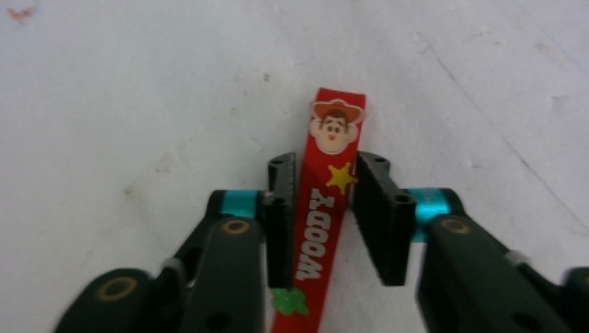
the surface at (197, 25) z distance from camera = 11.8 centimetres.
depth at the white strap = Not in view.
red strap position in the image = (332, 182)
the surface at (338, 307) distance from viewpoint = 10.7 centimetres.
